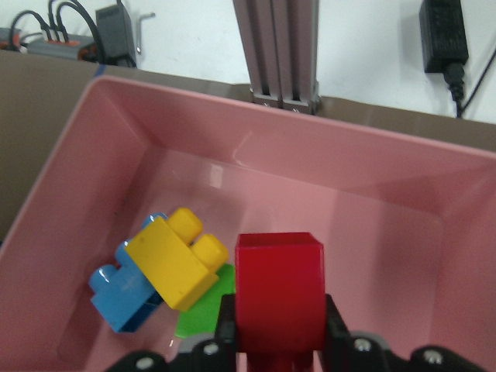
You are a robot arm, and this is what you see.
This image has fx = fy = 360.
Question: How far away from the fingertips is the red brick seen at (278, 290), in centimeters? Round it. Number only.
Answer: 4

